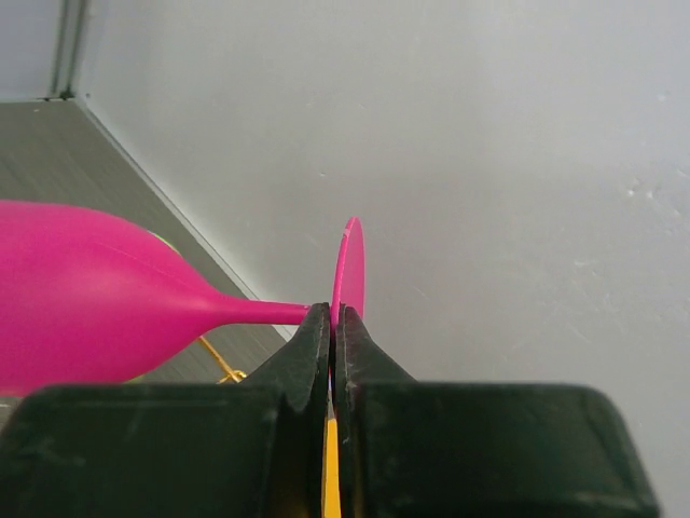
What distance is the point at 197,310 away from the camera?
0.513 ft

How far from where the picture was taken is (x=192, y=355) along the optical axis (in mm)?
550

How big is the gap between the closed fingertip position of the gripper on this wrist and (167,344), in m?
0.063

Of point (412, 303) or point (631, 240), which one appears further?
point (412, 303)

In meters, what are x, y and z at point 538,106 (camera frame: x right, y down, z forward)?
(0.191, -0.151, 0.403)

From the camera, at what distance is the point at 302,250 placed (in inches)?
23.99

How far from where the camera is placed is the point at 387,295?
0.561 metres

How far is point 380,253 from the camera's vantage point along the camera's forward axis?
0.546 meters

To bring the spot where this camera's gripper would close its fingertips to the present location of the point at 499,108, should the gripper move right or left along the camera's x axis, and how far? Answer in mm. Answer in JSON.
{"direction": "right", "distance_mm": 163}

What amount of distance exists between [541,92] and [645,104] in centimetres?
8.5

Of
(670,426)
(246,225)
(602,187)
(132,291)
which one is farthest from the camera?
(246,225)

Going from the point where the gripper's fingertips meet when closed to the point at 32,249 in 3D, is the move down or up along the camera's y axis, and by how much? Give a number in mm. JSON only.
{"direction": "up", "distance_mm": 22}

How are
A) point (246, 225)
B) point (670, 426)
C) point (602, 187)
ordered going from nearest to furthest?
point (602, 187)
point (670, 426)
point (246, 225)

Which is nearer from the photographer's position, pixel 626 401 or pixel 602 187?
pixel 602 187

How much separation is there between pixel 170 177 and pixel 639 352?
68.6 centimetres

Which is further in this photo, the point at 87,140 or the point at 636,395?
the point at 87,140

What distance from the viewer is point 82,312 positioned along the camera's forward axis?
0.465ft

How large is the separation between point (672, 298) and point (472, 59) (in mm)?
299

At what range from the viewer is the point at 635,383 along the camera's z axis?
0.439 meters

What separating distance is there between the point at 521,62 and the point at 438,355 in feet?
1.148

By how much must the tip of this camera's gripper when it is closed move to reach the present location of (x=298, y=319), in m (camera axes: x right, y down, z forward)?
(-0.013, 0.003, 0.011)

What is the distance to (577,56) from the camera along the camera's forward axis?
1.231 feet

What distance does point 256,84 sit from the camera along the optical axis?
0.556 meters

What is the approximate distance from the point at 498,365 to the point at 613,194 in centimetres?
23.2

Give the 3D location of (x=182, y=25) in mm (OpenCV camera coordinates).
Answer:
(-218, -331, 583)

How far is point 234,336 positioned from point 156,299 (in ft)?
1.541

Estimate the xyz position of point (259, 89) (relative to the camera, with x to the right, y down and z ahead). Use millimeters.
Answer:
(-105, -230, 556)
